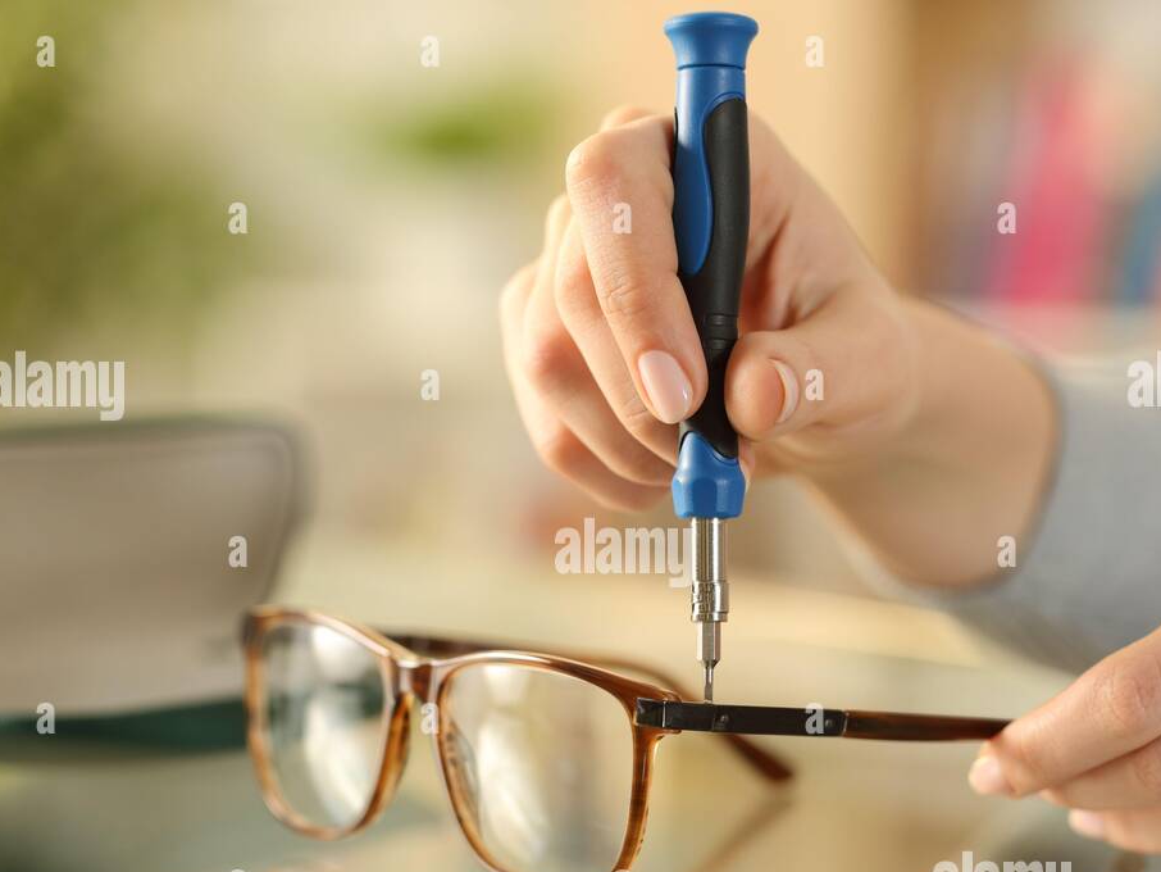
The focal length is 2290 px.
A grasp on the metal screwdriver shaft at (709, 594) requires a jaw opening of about 6 millimeters.
